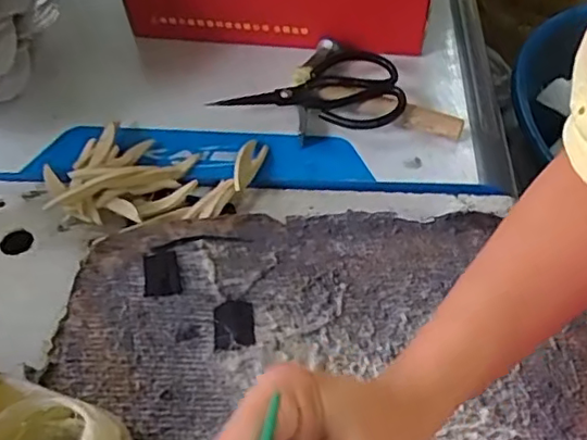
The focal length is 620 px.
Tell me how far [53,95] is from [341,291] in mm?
367

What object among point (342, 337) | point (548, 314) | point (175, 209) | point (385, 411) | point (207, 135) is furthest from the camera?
point (207, 135)

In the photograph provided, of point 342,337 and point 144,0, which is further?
point 144,0

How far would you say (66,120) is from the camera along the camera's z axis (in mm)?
671

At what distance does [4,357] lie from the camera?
511mm

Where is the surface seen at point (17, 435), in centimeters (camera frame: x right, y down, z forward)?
(-16.8, 13.5, 41.8)

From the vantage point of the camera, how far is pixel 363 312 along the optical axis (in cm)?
49.1

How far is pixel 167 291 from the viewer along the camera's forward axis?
50.8 cm

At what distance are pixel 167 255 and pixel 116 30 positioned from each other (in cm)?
31.0

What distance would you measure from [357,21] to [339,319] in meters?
0.36

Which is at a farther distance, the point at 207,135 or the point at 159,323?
the point at 207,135

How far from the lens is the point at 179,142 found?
2.062 feet

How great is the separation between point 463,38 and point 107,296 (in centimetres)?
52.0

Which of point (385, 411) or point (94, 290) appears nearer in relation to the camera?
point (385, 411)

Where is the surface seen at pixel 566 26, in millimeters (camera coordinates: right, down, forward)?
(463, -328, 1000)

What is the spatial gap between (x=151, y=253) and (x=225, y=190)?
3.48 inches

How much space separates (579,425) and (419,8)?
1.490 feet

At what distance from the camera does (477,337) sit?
279mm

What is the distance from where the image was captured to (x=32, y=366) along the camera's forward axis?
0.51 metres

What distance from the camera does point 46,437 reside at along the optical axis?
41.8 centimetres

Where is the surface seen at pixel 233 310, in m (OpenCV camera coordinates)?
(-0.044, 0.071, 0.495)

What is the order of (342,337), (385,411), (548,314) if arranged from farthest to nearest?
(342,337), (548,314), (385,411)

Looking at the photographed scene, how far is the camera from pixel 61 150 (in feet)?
2.05
